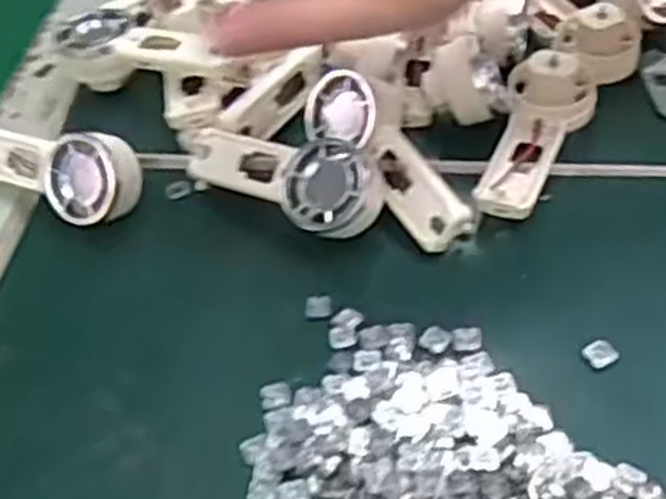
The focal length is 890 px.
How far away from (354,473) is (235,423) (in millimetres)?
53

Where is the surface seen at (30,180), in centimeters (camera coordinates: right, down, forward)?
(-13.9, -3.2, 41.2)

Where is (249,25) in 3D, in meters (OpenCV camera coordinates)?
(-0.028, -0.074, 0.295)

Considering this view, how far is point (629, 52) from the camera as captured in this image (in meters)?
0.421

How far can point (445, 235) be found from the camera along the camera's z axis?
0.366 meters

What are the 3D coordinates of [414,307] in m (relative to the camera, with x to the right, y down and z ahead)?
(0.033, 0.023, 0.356)

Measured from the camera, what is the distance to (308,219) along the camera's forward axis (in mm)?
372

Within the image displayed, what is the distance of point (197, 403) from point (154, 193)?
11.8cm

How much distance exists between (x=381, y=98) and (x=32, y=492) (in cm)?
21.5

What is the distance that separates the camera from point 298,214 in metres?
0.372

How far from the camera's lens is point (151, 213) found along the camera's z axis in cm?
41.0

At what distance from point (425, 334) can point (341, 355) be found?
34 millimetres

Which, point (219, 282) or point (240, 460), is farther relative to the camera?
point (219, 282)

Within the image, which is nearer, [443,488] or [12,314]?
[443,488]

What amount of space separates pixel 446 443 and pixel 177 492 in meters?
0.098

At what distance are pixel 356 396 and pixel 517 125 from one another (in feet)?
0.497

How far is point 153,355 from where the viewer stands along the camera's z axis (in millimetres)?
360

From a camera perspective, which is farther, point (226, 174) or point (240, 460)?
point (226, 174)

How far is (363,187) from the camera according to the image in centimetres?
37.6

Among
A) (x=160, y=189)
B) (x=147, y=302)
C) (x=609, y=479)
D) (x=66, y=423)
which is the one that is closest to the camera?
(x=609, y=479)

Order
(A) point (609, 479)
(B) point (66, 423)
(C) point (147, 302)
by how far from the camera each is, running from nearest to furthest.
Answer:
(A) point (609, 479)
(B) point (66, 423)
(C) point (147, 302)

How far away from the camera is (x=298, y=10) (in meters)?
0.292

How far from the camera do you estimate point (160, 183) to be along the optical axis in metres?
0.419
